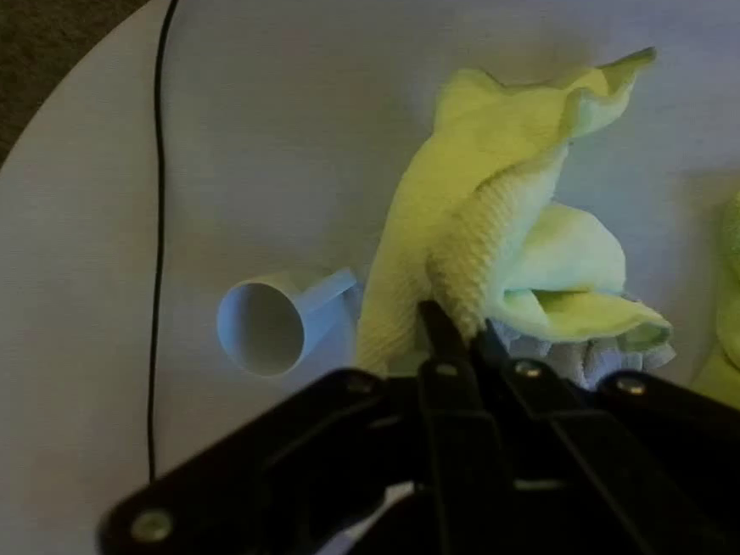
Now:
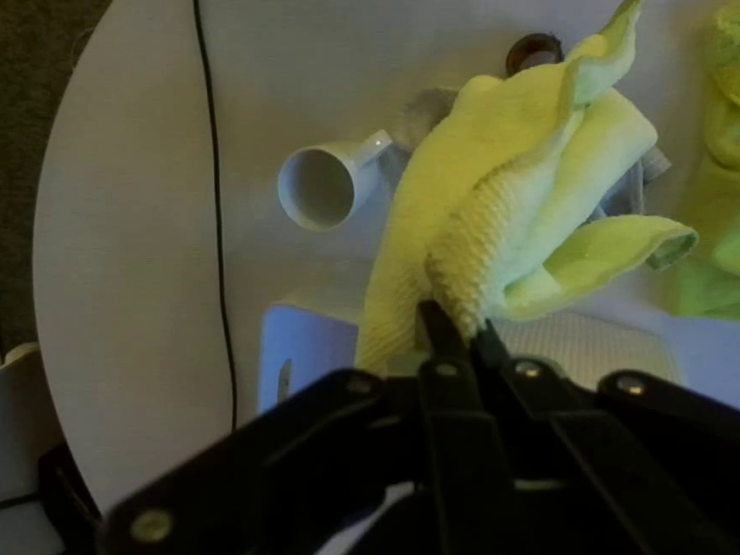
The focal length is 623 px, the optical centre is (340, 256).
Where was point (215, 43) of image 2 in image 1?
[174, 136]
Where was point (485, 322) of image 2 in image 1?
on the gripper
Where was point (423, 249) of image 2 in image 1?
moved
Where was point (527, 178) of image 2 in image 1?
moved
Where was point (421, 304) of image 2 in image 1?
on the gripper
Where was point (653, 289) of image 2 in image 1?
hidden
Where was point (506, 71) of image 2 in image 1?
hidden
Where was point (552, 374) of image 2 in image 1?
on the gripper
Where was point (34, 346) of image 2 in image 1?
out of view
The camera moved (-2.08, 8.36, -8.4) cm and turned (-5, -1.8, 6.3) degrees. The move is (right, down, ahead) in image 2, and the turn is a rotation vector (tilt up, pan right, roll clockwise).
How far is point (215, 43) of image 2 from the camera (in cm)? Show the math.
Same point in image 1: (174, 136)
Lens distortion: small
With the camera's turn undone = (174, 136) rotated by (5, 1.8, -6.3) degrees = (176, 98)
Disparity in y = 98 - 43 = 55 px
Pixels from centre = 98 - 256 = -158 px
Depth = (focal length · move down - pixels from centre · move ahead) / disparity = (623 · 8.36 - (-158) · (-8.4)) / 55 = (5208.28 - 1327.2) / 55 = 3881.08 / 55 = 70.6 cm
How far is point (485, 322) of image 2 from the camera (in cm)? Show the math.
Same point in image 1: it moves with the camera, so can't triangulate
Estimated depth ≈ 15.1 cm
